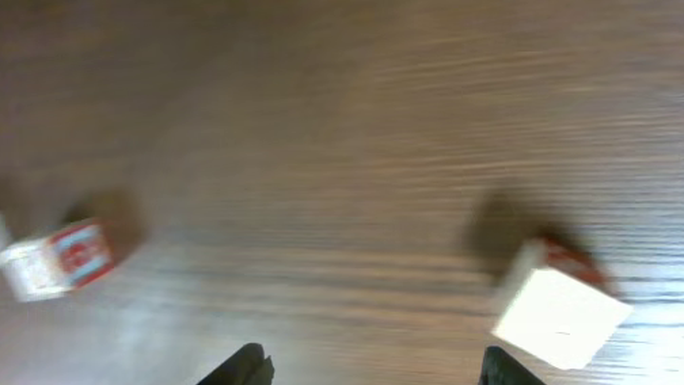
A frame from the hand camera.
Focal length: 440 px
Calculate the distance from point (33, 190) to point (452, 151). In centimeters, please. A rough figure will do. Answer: approx. 23 cm
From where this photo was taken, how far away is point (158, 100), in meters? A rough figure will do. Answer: approx. 0.21 m
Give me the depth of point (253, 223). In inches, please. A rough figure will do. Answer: approx. 8 in
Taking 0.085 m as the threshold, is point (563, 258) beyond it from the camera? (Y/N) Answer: Y
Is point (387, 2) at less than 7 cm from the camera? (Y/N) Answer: N
